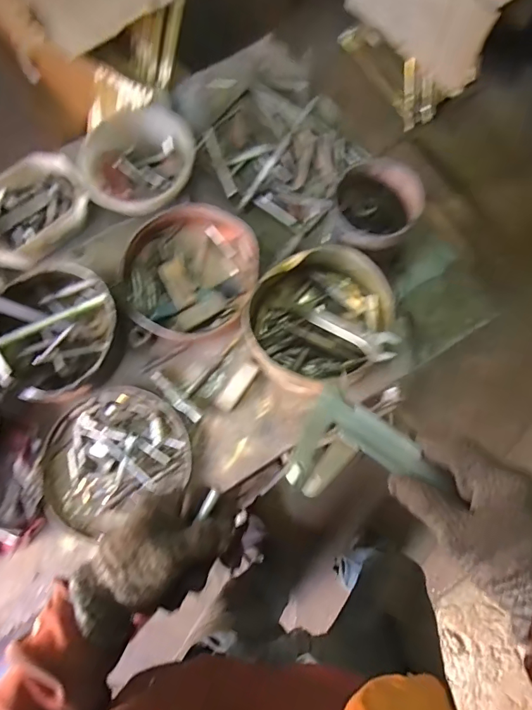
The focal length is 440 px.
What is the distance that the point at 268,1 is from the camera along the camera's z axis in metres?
1.41

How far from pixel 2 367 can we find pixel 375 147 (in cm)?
141.1

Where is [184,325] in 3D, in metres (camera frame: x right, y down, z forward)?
(-0.119, -0.043, 0.637)

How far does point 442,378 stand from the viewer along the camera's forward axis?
1.41m

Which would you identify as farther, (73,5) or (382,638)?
(73,5)

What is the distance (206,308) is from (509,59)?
4.306ft

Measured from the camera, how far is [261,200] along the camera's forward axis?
26.64 inches

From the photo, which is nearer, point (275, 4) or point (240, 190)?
point (240, 190)

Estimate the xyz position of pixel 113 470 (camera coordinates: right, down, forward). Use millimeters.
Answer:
(-209, 158, 597)

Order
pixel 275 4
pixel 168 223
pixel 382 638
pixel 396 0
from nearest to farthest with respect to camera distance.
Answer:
pixel 382 638 → pixel 168 223 → pixel 396 0 → pixel 275 4

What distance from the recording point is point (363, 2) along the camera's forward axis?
1.32 metres

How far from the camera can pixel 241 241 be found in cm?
66.5

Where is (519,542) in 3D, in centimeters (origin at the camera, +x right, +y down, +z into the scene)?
(17.5, 12.9, 30.0)

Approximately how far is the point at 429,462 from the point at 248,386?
12.12 inches

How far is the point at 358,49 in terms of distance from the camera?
1462 mm

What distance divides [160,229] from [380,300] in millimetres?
349

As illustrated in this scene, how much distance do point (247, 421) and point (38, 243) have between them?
15.70 inches

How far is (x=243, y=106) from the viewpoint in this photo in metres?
0.72

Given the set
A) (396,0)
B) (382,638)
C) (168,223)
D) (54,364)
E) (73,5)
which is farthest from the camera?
(396,0)

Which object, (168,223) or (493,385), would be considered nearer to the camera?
(168,223)

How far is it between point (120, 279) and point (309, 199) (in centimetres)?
31.2

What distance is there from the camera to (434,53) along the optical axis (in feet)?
4.36

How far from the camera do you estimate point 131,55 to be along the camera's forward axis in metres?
1.24
